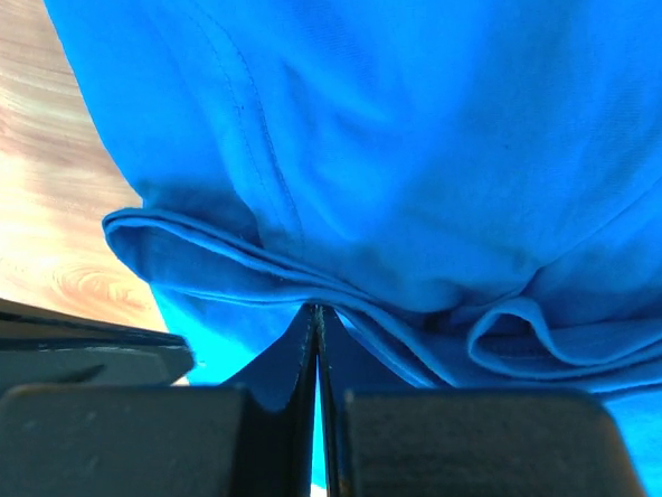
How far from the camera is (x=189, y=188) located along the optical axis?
157 mm

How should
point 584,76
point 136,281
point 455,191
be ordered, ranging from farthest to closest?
point 136,281 > point 455,191 > point 584,76

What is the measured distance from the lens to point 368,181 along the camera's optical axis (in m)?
0.123

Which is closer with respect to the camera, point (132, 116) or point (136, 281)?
point (132, 116)

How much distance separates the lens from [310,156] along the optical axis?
0.407 ft

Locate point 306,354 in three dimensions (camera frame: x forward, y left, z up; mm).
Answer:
(100, 6, -24)

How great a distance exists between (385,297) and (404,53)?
6.9 cm

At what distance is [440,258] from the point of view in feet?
0.404

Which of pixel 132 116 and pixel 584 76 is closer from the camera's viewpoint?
pixel 584 76

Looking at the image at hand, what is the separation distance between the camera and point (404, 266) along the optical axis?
12.8cm

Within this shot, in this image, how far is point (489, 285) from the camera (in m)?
0.122

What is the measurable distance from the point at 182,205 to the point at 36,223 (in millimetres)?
121

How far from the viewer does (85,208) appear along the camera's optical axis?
0.664ft

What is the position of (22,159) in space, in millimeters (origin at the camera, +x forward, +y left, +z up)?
(197, 144, 42)

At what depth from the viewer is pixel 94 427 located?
0.032 metres

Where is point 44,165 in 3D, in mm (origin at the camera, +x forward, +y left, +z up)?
(194, 132, 38)

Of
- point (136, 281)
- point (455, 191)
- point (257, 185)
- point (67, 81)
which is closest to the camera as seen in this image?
point (455, 191)

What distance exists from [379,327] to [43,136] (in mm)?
164

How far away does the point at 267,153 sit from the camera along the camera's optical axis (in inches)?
5.13

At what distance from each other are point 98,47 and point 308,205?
0.081 metres

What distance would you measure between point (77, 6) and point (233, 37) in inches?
2.04

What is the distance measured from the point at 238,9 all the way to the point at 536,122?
0.078 metres

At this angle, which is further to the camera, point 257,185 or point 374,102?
point 257,185
